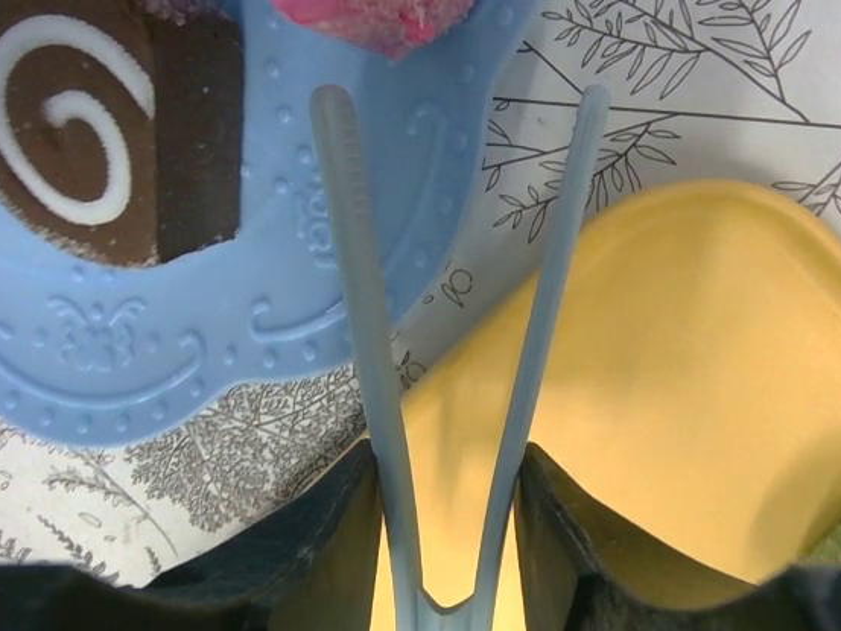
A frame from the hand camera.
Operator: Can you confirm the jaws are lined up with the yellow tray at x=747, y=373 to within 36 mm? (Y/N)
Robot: N.
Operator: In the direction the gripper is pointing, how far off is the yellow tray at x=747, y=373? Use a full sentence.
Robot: Ignoring sideways offset, the yellow tray at x=747, y=373 is ahead of the fingertips along the approach axis by 18 mm.
